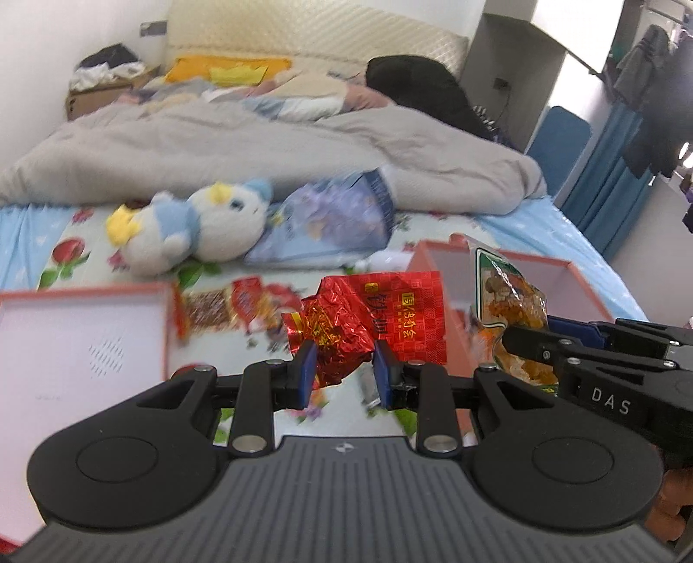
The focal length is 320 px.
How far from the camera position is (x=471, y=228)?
73.2cm

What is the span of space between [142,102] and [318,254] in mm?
924

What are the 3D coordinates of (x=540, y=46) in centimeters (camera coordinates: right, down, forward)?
(126.9, -147.3, 144.3)

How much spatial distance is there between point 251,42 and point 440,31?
45.32 inches

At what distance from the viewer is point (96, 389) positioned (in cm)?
27.9

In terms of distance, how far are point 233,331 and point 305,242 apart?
0.610 feet

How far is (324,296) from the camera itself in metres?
0.17

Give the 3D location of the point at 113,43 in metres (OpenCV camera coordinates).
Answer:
(-1.448, -1.422, 1.220)

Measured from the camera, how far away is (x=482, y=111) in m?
1.99

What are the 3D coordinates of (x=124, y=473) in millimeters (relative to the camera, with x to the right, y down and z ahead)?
(-43, 39, 42)

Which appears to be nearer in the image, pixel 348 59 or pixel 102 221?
pixel 102 221

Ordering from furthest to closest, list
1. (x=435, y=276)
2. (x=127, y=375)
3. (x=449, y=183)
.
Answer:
(x=449, y=183), (x=127, y=375), (x=435, y=276)

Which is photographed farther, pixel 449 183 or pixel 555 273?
pixel 449 183

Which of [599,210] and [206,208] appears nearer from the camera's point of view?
[206,208]

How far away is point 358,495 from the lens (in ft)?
0.15

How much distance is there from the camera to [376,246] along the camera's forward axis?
1.749 feet

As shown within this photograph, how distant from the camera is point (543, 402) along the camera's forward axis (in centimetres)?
7.1

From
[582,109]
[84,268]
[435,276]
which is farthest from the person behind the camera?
[582,109]

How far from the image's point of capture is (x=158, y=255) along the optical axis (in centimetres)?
38.7

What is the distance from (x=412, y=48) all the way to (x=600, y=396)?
6.933 feet

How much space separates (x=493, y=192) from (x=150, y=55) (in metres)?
2.02

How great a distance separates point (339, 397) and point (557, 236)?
0.87m

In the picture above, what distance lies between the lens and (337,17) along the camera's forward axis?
56.35 inches
